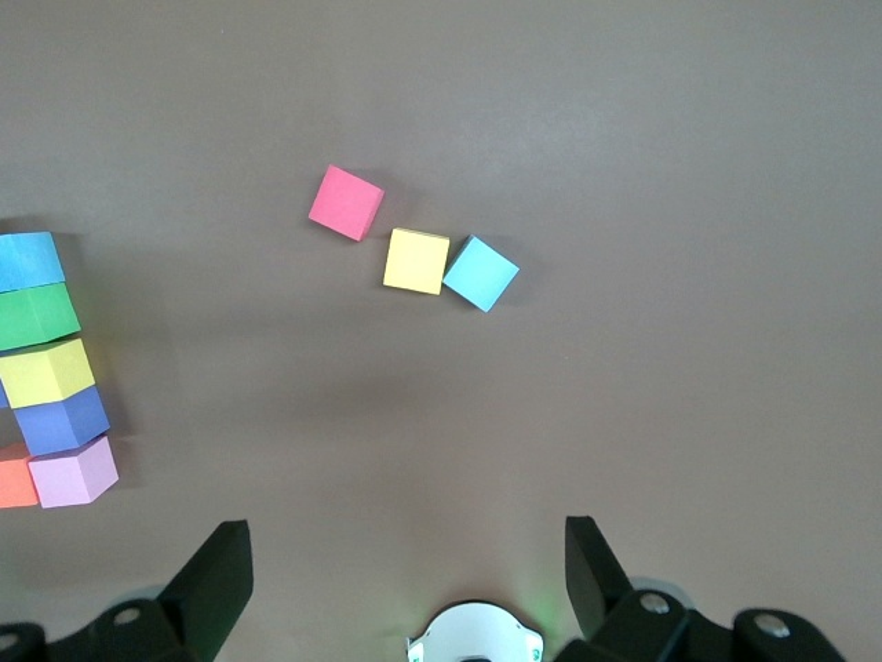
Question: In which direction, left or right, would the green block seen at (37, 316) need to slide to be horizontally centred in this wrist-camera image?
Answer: right

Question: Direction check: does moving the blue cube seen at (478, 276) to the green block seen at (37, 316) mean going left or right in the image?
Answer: left

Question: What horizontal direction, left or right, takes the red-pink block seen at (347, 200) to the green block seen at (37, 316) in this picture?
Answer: left

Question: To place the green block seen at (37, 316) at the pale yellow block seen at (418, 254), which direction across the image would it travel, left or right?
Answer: right

